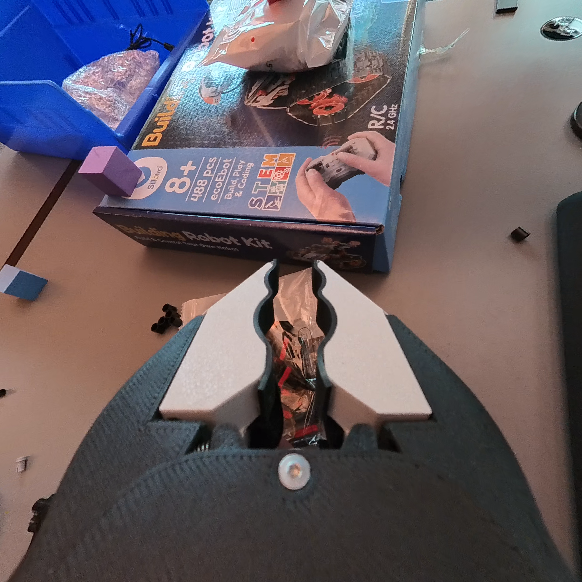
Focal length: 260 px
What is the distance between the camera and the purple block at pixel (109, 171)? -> Close to 191 millimetres.
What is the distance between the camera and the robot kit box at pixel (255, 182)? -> Close to 182 millimetres.
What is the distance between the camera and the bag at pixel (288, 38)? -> Close to 185 millimetres.
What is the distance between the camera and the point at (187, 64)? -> Close to 260 millimetres.
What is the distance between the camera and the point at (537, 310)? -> Close to 165 millimetres.
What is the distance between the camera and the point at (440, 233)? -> Close to 199 millimetres.
